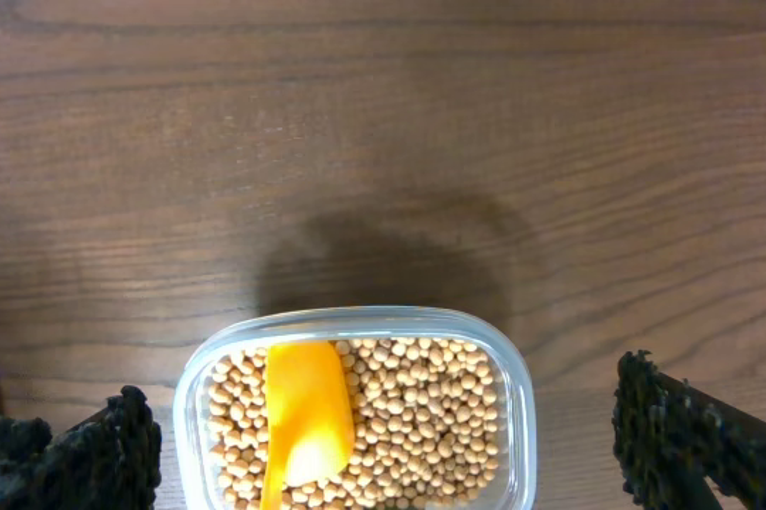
the bright yellow scoop at (308, 405) lateral offset relative to the gripper (inches): 1 to the left
lateral correction for the bowl at (321, 325): left
fingers to the bowl at (321, 325) forward along the tool axis (inches): 4
forward distance from the gripper tips along the gripper's pointing direction to the bright yellow scoop at (308, 405) (inches): 3
